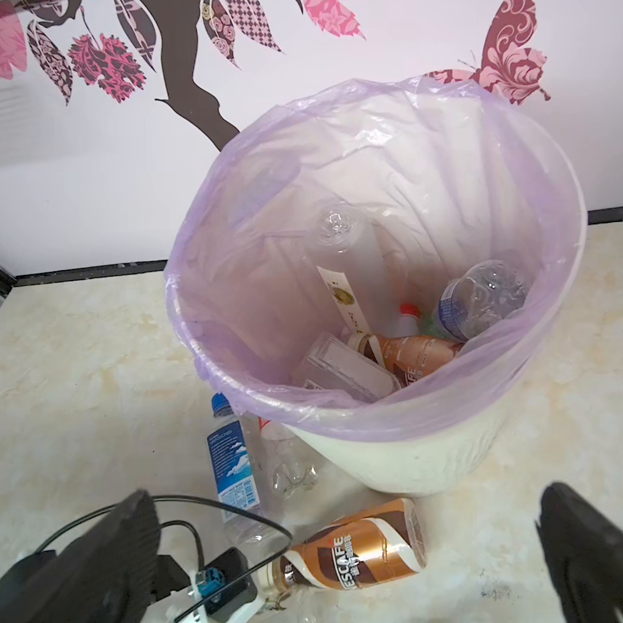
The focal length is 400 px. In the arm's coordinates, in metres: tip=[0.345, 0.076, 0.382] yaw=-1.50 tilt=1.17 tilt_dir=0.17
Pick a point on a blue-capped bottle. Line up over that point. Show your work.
Blue-capped bottle: pixel (233, 465)
Spot straight below the gripper: (430, 601)
Error right in the image ≈ -0.194 m
Error up in the image ≈ 0.110 m
Image right, in the arm's axes = (cos(yaw), sin(yaw)) = (cos(-1.50), sin(-1.50)) = (0.071, -0.997)
Image up, in the arm's axes = (-sin(yaw), cos(yaw)) = (0.997, 0.071)
Move = error right · image right + error up · image up = -0.194 · (0.071, -0.997) + 0.110 · (0.997, 0.071) = (0.096, 0.201) m
Target = tip + move = (0.345, 0.076) + (0.096, 0.201) = (0.441, 0.277) m
Length of the move = √(0.096² + 0.201²) = 0.223 m
Lined up before moving (within 0.02 m)? 0.223 ≥ 0.02, so no
